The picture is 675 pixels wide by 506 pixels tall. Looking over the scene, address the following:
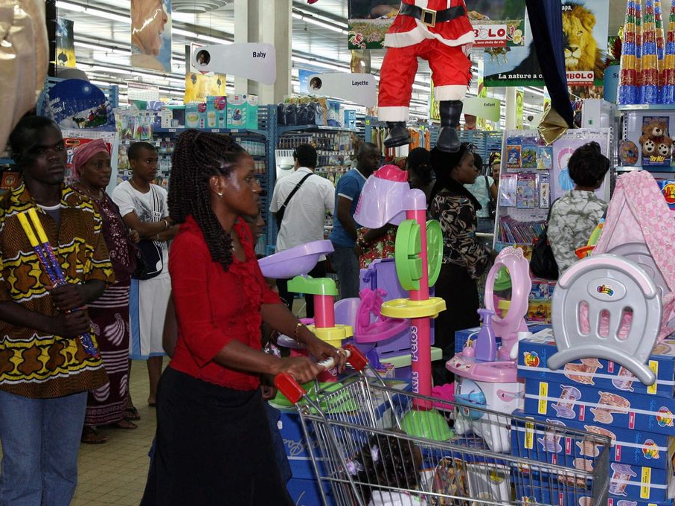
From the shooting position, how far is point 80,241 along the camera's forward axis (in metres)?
3.12

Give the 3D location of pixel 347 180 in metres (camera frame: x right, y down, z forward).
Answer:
(0.08, -0.58, 6.61)

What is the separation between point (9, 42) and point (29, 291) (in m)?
1.68

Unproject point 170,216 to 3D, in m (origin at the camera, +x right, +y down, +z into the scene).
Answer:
(-0.50, -0.11, 2.52)

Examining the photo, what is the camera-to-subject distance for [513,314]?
335cm

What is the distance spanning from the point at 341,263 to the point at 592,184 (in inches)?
105

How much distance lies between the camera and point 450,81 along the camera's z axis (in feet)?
11.4

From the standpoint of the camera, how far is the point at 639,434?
2.78m

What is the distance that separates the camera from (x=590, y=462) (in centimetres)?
284

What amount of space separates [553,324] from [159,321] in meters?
3.42

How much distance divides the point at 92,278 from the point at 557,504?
1.87 meters

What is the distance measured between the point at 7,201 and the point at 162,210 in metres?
2.59

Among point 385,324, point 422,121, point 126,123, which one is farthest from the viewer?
point 422,121

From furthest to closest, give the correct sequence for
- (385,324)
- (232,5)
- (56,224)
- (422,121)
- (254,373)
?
(232,5) > (422,121) > (385,324) > (56,224) > (254,373)

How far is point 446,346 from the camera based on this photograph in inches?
198

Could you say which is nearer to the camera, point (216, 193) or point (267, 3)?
point (216, 193)

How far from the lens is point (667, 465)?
2.77 meters

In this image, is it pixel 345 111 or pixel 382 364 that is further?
pixel 345 111

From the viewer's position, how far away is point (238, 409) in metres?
2.42

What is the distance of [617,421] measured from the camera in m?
2.82

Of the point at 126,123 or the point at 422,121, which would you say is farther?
the point at 422,121

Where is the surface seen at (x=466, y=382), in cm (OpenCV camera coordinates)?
(52, 53, 337)

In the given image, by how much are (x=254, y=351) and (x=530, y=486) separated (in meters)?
0.86
